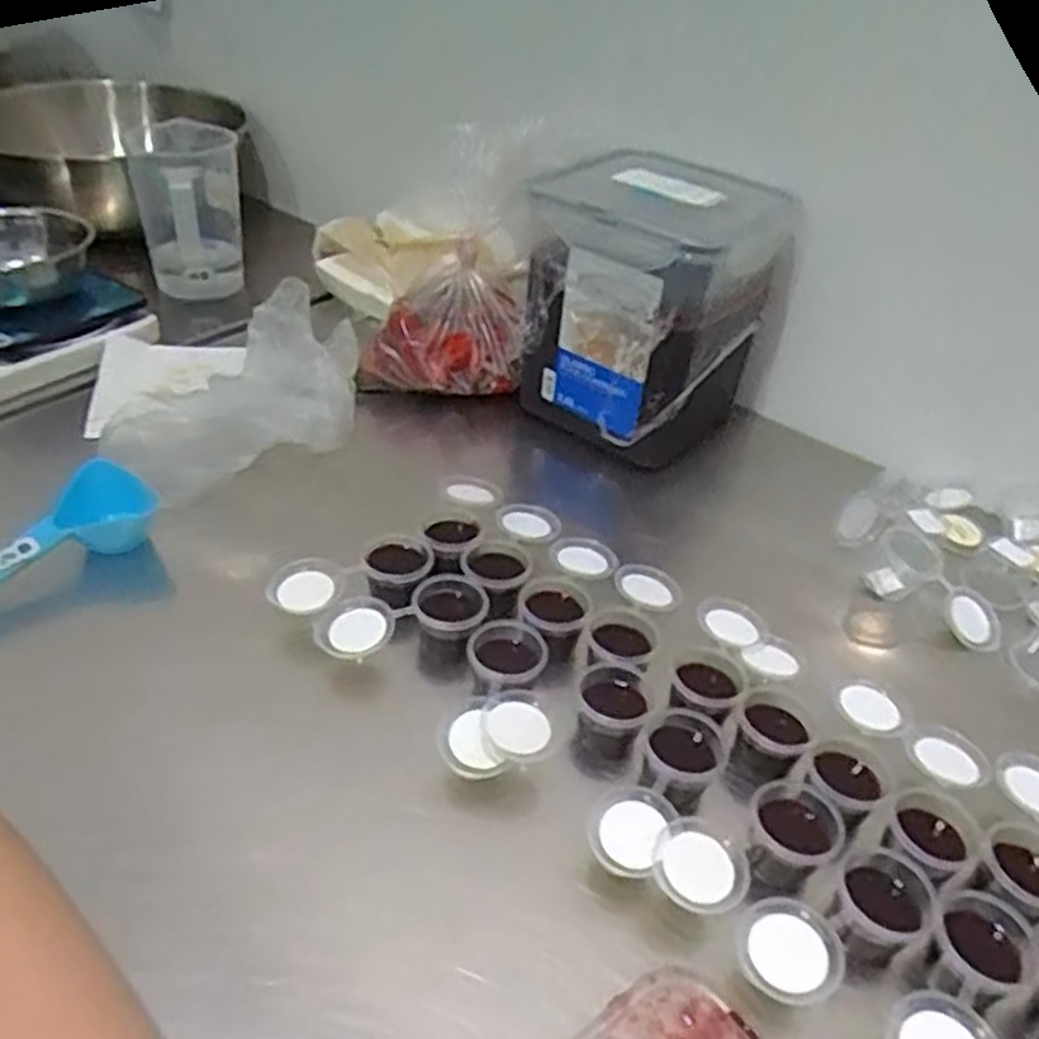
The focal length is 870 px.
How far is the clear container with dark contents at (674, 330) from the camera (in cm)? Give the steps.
Opposite edges: (650, 151), (650, 470)
Actual size: about 22.7 cm
Size in pixels = 470 - 151 = 319 px
Distance = focal length * actual size / size in pixels = 870 * 22.7 / 319 = 61.9 cm
